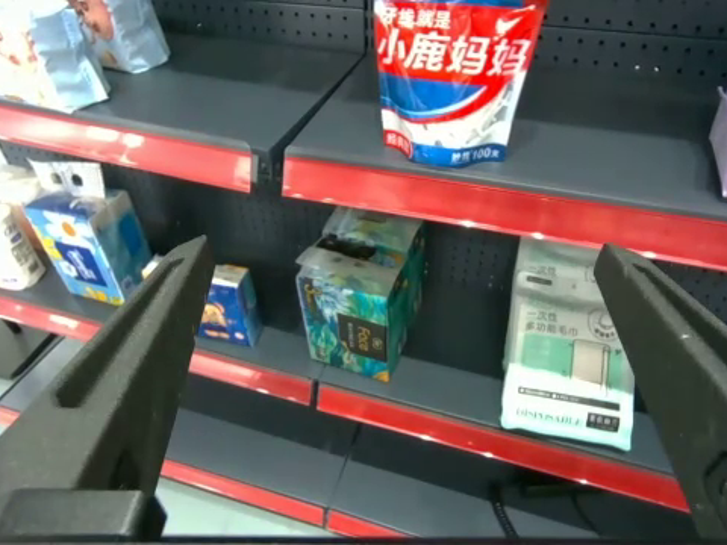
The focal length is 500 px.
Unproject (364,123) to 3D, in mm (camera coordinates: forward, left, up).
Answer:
(524, 0, 156)

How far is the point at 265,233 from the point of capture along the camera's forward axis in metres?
0.867

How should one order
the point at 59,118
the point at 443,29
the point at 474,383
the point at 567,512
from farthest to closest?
the point at 567,512 > the point at 474,383 > the point at 59,118 > the point at 443,29

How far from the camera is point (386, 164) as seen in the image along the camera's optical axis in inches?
18.13

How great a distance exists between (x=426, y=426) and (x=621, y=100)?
1.558 feet

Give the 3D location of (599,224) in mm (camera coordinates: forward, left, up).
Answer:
(421, -201, 40)

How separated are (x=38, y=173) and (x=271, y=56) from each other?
0.411 meters

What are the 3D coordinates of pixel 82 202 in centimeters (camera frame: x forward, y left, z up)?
(73.5, 41.7, 10.4)

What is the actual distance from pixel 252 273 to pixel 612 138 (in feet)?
2.001

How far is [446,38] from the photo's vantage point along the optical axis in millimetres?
416

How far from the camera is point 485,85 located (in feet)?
1.373

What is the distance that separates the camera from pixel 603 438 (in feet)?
2.091

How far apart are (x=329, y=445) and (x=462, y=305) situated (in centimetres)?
40.8

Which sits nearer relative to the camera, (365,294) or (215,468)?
(365,294)

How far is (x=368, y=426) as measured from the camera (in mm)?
1016

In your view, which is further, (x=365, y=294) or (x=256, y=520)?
(x=256, y=520)

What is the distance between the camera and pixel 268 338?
77.1 centimetres

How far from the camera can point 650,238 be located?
0.412m

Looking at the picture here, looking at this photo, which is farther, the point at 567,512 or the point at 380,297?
the point at 567,512

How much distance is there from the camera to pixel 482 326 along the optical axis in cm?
79.4

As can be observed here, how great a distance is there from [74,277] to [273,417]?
0.466 m

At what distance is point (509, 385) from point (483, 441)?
0.276 ft

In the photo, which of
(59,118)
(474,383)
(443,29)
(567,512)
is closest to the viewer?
(443,29)
